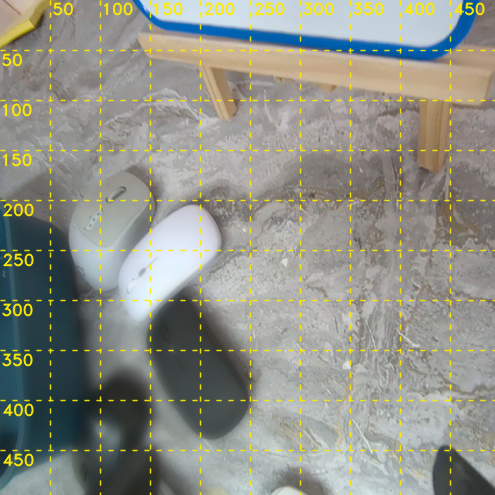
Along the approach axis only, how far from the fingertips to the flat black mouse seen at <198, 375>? 137 mm
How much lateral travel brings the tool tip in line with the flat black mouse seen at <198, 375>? left 78 mm
